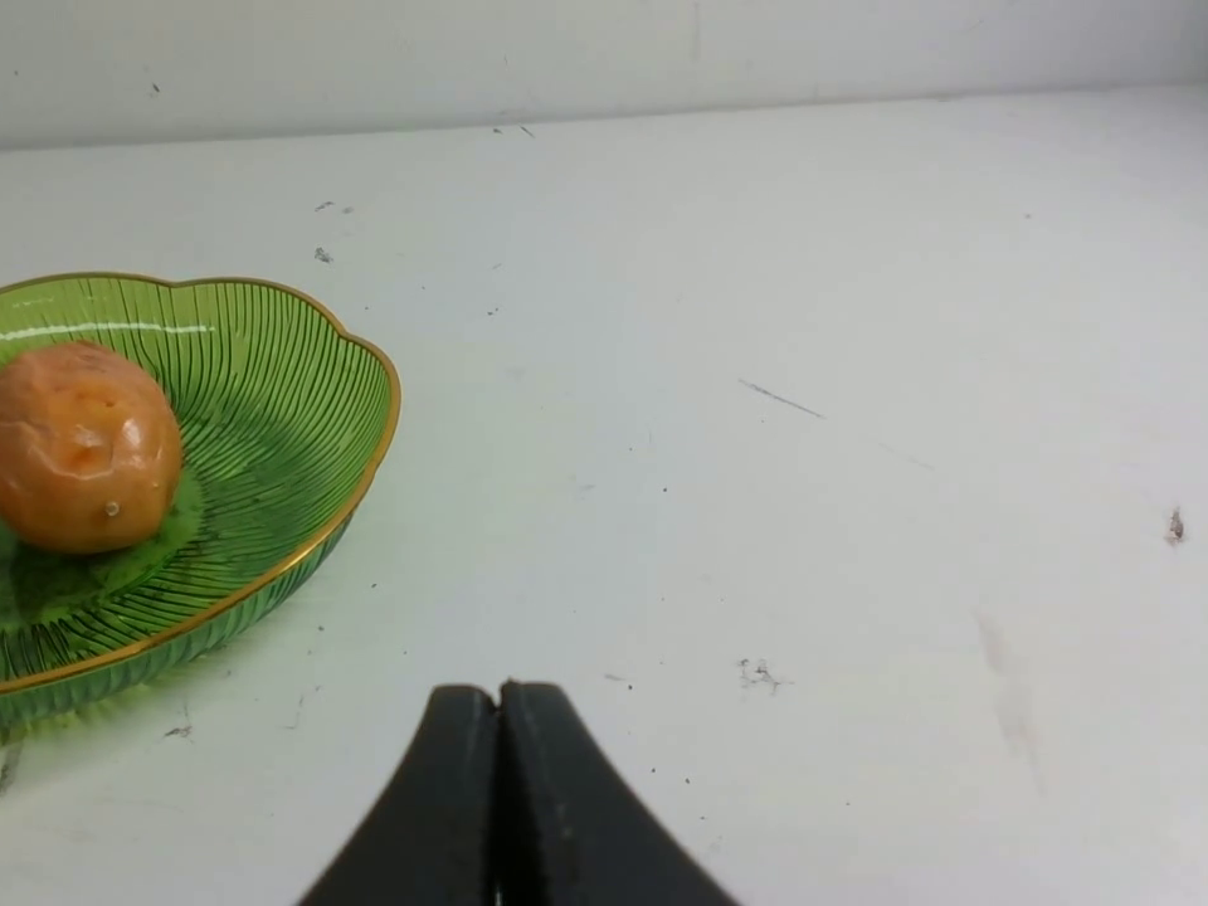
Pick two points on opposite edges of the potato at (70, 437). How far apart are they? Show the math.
Real size ≈ 6.9 cm
Opposite edges: (54, 345), (91, 553)
Size in pixels = √((91 - 54)² + (553 - 345)²) = 211 px
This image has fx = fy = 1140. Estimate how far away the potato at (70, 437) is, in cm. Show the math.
Depth = focal length · real size / size in pixels = 1140 · 6.9 / 211 = 37.3 cm
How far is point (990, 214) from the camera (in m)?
0.59
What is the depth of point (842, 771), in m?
0.30
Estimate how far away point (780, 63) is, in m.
0.74
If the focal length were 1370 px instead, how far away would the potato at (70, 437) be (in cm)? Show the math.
Depth = focal length · real size / size in pixels = 1370 · 6.9 / 211 = 44.8 cm
